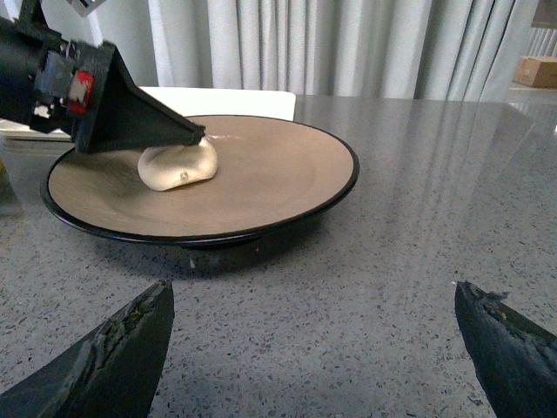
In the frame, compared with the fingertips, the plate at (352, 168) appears higher.
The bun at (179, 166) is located 18 centimetres from the end effector's fingertips.
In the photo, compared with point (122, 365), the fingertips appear higher.
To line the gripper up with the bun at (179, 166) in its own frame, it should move 8 centimetres to the left and 3 centimetres down.
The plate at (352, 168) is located 15 centimetres from the end effector's fingertips.
